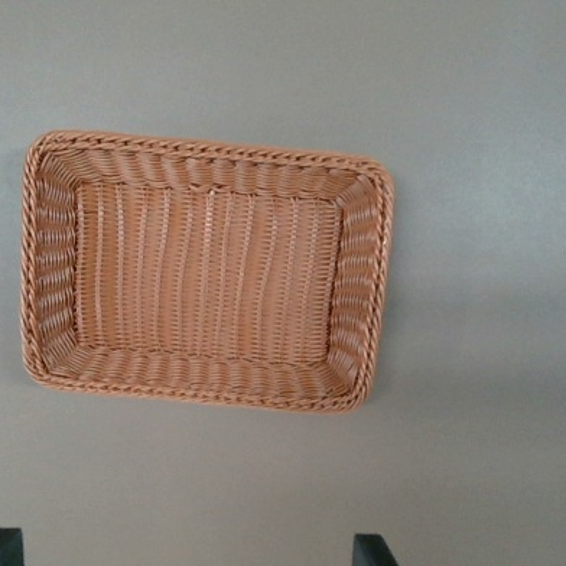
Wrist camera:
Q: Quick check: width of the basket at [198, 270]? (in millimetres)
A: 244
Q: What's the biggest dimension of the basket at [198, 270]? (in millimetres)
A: 345
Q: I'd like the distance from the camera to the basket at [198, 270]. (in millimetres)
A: 587
